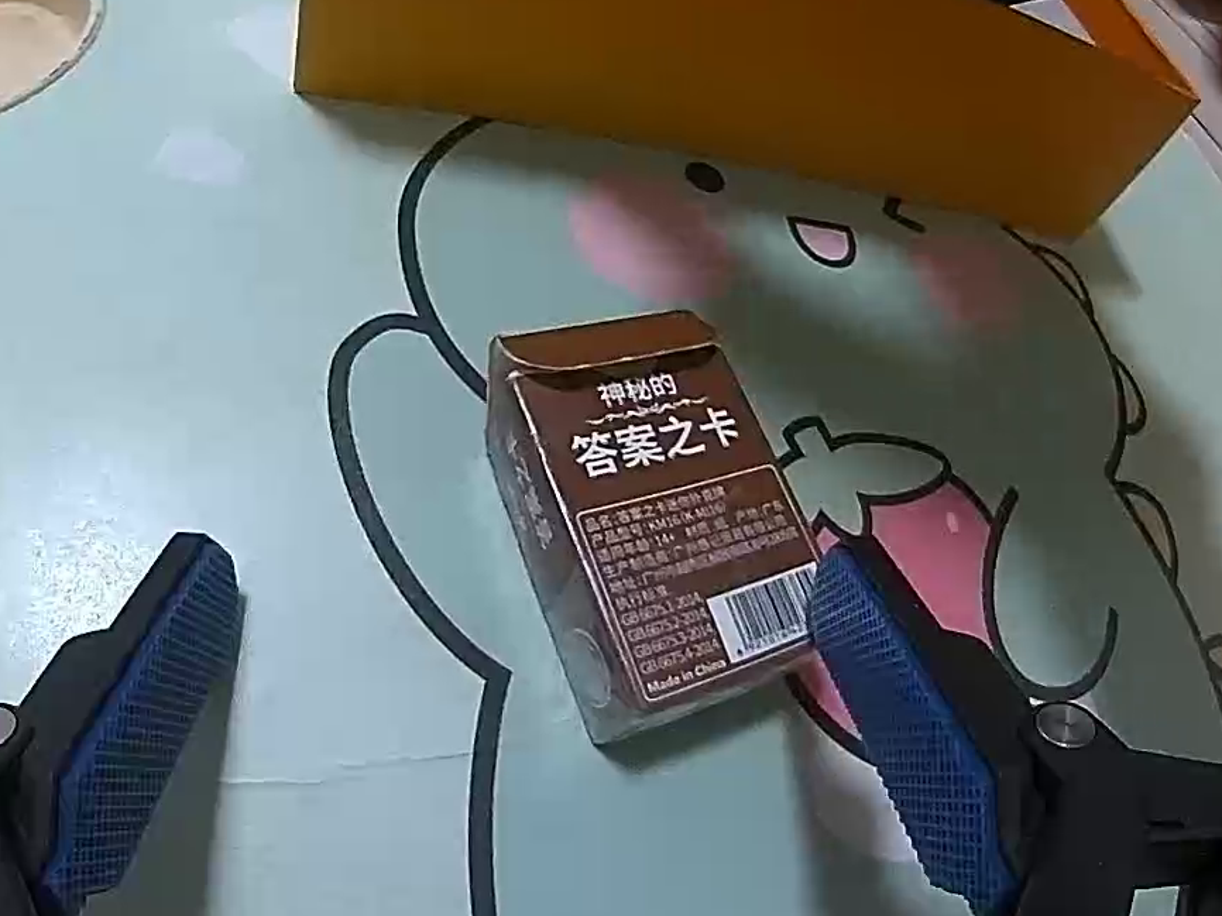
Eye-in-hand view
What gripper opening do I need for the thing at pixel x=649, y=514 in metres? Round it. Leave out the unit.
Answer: 0.04
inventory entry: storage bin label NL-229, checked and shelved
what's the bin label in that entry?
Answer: NL-229
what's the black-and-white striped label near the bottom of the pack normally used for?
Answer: scanning to identify the product
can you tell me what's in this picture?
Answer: a small brown pack with white chinese text sits between two blue-padded gripper jaws on a pale green surface with a cartoon character, with a larger orange-yellow box-like object behind it.
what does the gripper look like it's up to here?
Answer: it seems to be getting ready to pick up, or has just let go of, the small box between its open jaws.
